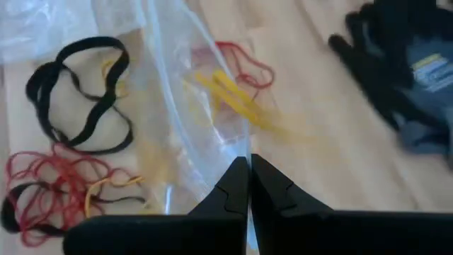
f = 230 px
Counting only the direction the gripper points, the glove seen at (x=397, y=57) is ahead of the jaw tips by 183 millimeters.
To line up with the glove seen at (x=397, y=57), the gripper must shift right.
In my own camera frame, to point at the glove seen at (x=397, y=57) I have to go up.
